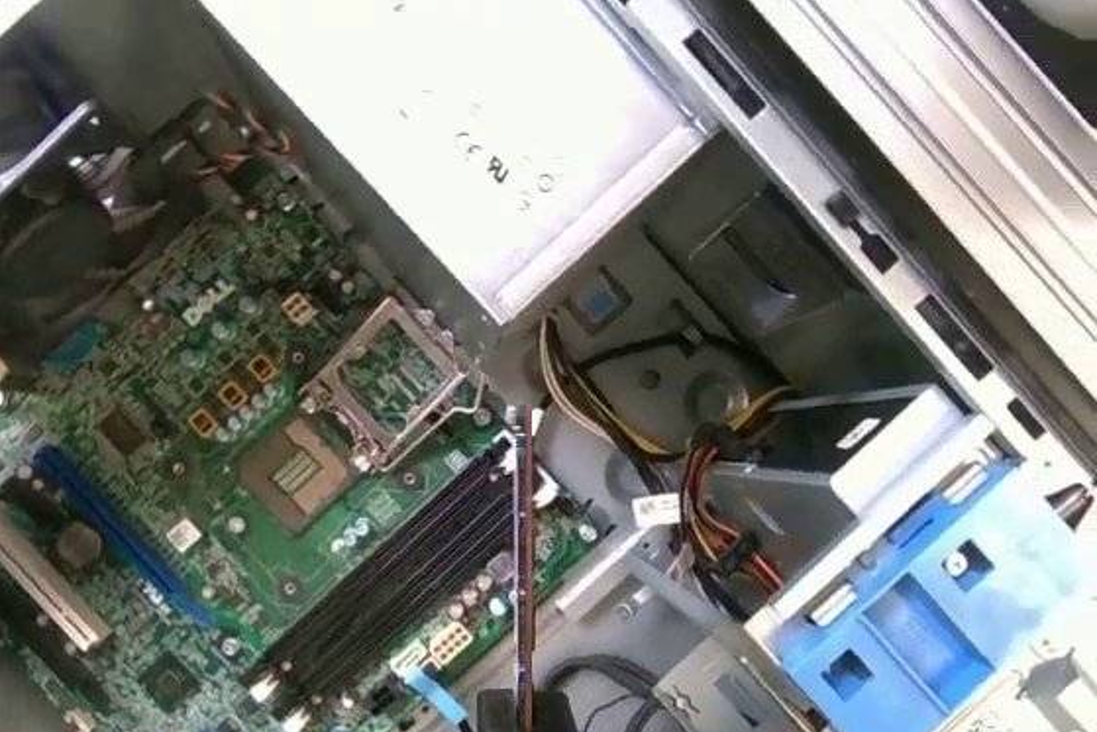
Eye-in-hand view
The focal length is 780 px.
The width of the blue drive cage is 4.5cm.
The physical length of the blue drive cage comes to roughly 8.1cm.
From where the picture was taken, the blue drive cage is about 21.2cm away.
